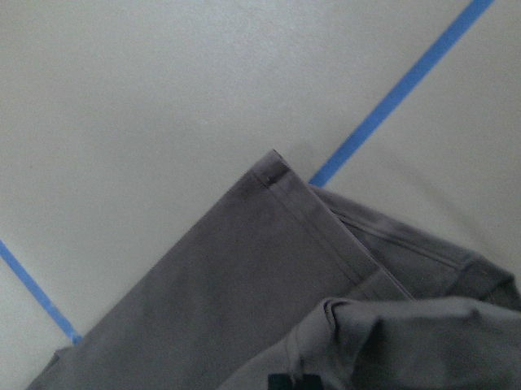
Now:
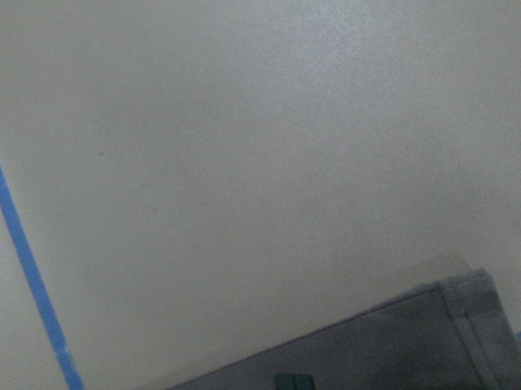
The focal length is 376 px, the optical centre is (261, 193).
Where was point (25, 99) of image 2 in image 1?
out of view
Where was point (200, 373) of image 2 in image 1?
[138, 283]
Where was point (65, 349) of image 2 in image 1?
[51, 305]
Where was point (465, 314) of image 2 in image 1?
[272, 181]
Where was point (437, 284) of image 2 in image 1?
[254, 169]
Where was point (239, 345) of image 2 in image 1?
[155, 256]
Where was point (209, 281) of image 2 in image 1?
[124, 223]
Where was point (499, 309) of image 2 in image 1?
[291, 170]
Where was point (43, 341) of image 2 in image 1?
[36, 305]
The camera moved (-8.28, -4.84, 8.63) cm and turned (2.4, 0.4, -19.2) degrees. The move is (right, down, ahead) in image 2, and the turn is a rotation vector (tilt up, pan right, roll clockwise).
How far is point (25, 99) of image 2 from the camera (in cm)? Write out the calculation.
In image 1: out of view, so can't triangulate
Estimated depth ≈ 24.4 cm
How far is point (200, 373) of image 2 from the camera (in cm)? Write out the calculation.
In image 1: (138, 283)
Lens distortion: small
With the camera's turn undone = (138, 283) rotated by (-2.4, -0.4, 19.2) degrees = (108, 253)
Disparity in y = 253 - 373 = -120 px
Pixels from centre = 253 - 193 = 60 px
Depth = (focal length * move down - pixels from centre * move ahead) / disparity = (376 * (-4.84) - 60 * 8.63) / (-120) = (-1819.84 - 517.8) / (-120) = -2337.64 / (-120) = 19.5 cm
